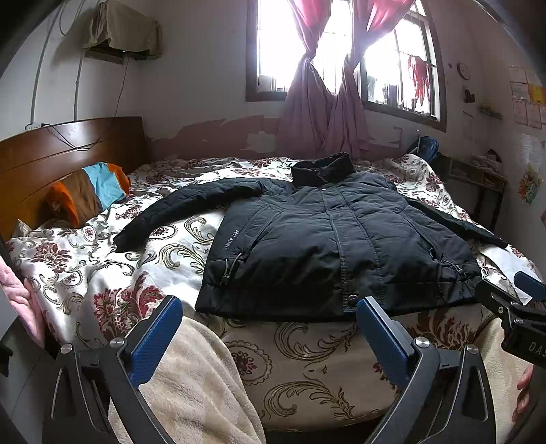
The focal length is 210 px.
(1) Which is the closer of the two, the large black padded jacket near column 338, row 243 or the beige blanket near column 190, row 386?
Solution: The beige blanket is nearer the lens.
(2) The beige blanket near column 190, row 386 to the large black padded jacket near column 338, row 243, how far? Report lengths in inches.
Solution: It comes to 11.0 inches.
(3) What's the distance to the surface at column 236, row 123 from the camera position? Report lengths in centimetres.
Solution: Estimated at 136.1 centimetres.
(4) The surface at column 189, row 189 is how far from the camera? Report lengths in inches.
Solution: 19.0 inches or so.
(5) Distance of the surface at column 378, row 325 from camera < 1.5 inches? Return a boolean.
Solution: False
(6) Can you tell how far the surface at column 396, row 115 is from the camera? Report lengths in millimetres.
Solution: Approximately 1234 millimetres.
